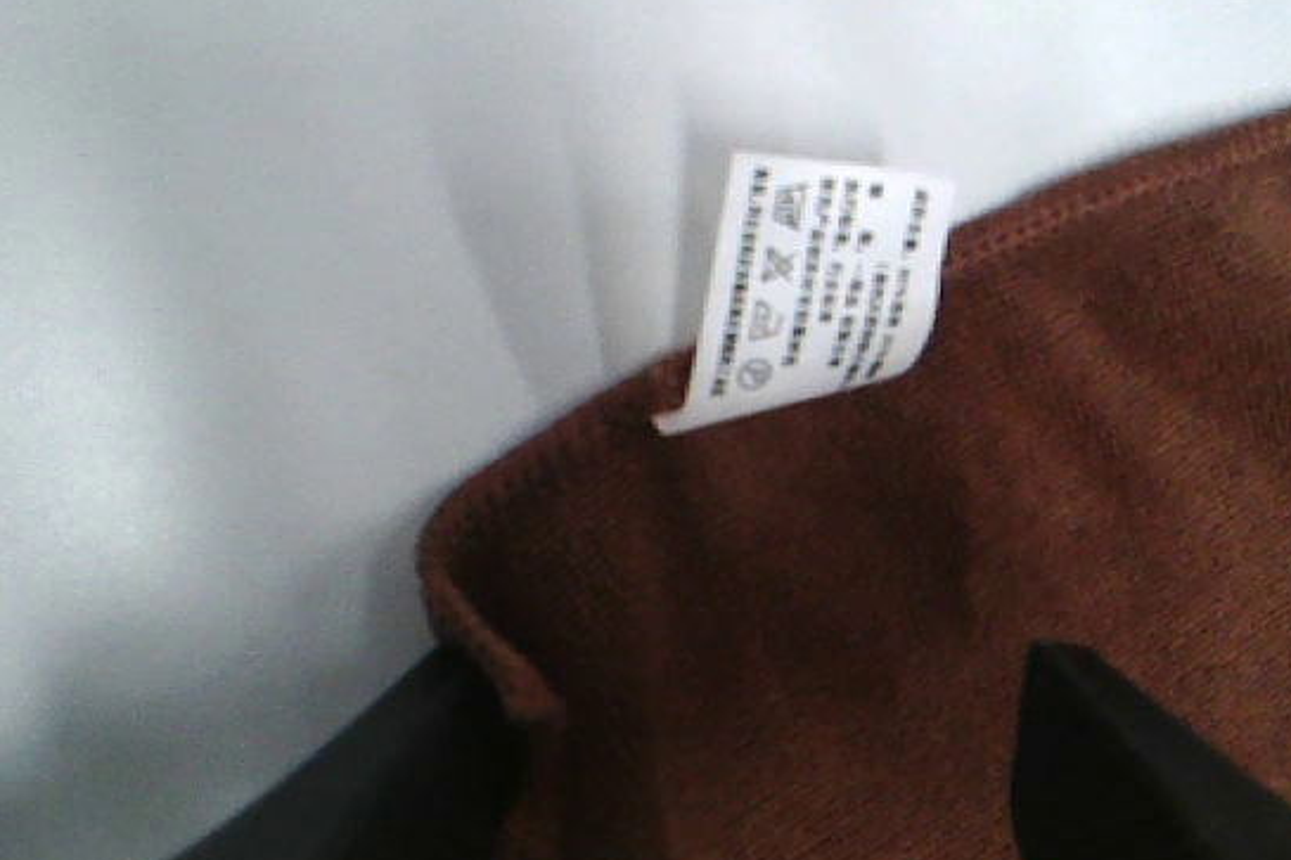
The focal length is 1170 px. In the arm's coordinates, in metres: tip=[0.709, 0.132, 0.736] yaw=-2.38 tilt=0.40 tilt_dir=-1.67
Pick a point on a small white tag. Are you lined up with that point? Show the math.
Small white tag: at (808, 292)
Where the gripper would land: (725, 707)
Gap right in the image ≈ 0.003 m
Gap up in the image ≈ 0.045 m
Image right, in the arm's axes = (cos(yaw), sin(yaw)) = (cos(-2.38), sin(-2.38)) = (-0.724, -0.690)
Image up, in the arm's axes = (-sin(yaw), cos(yaw)) = (0.690, -0.724)
Move = gap right × image right + gap up × image up = 0.003 × (-0.724, -0.690) + 0.045 × (0.690, -0.724) = (0.029, -0.035) m
Target = tip + move = (0.709, 0.132) + (0.029, -0.035) = (0.738, 0.097) m
Distance to move = √(0.029² + (-0.035)²) = 0.045 m
Lined up (within 0.02 m)? 0.045 ≥ 0.02, so no
